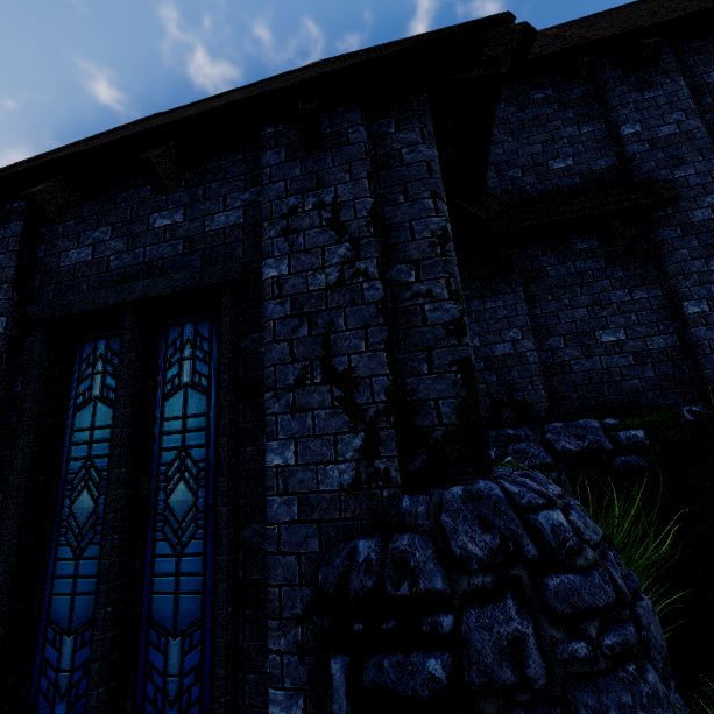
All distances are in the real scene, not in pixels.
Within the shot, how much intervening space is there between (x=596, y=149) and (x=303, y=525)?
7.10m

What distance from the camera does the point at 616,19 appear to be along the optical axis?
7.27m

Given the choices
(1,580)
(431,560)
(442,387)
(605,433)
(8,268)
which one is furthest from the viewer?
(605,433)

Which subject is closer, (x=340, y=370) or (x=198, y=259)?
(x=340, y=370)

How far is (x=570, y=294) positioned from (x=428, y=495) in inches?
180

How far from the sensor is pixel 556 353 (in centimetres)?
542

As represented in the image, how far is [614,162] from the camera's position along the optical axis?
5.92 m

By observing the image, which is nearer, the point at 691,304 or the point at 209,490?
the point at 209,490

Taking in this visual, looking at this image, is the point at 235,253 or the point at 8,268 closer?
the point at 235,253

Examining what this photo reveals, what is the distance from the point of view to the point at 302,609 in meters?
2.37

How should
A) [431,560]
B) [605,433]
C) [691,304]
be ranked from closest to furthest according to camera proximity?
[431,560], [605,433], [691,304]

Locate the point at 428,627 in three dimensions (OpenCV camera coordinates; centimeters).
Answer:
(37, 139, 194)

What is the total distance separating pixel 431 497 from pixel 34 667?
359 cm

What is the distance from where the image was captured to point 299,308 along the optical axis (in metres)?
2.91

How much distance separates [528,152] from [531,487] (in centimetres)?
613

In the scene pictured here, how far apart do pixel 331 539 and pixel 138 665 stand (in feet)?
6.40

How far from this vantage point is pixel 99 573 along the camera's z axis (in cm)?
285

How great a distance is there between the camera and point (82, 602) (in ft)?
10.1

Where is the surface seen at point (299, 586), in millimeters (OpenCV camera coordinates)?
(-368, 1477, 2404)

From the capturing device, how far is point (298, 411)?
2703 mm

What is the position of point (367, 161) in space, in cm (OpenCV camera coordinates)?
(9, -165, 314)

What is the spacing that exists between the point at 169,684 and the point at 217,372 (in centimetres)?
236

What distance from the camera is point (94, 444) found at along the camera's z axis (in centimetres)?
344
